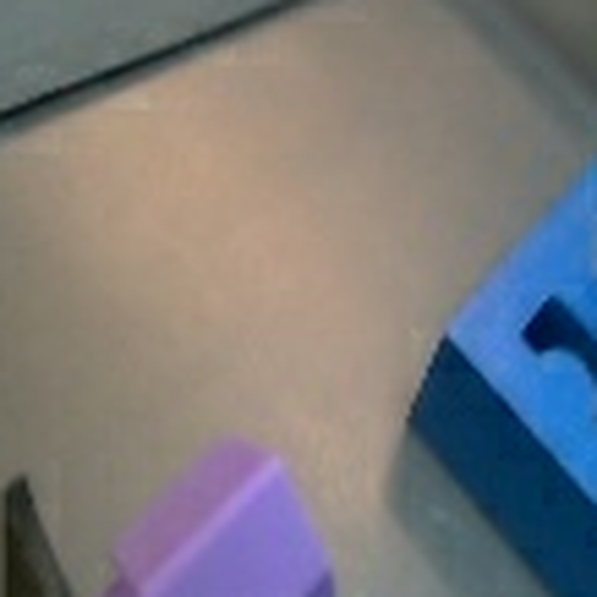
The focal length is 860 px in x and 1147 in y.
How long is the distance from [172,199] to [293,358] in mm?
85

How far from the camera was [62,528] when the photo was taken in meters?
0.324

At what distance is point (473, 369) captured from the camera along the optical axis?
1.123ft

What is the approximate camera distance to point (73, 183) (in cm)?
40.4

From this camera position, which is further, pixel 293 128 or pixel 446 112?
pixel 446 112

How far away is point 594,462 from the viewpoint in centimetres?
33.0

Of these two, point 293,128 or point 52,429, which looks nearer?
point 52,429

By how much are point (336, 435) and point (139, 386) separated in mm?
83

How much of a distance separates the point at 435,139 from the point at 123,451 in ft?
0.758

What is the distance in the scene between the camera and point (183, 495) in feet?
0.778

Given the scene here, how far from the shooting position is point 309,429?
1.211ft

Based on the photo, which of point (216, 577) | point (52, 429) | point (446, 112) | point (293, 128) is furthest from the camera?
point (446, 112)

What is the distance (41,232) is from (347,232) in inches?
5.66

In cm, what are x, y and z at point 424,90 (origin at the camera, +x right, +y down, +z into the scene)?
(7.6, -9.4, 50.4)

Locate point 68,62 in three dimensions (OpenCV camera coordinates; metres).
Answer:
(-0.111, -0.087, 0.424)

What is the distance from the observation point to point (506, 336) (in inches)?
13.86

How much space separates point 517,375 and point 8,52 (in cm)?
25.7

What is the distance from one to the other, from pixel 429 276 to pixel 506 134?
0.116m

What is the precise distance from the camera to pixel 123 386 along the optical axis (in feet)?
1.176

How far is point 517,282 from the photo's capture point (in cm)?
36.9

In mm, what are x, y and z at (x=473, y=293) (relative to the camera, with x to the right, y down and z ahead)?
(90, -2, 432)

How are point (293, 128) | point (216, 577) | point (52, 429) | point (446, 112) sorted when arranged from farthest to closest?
point (446, 112), point (293, 128), point (52, 429), point (216, 577)
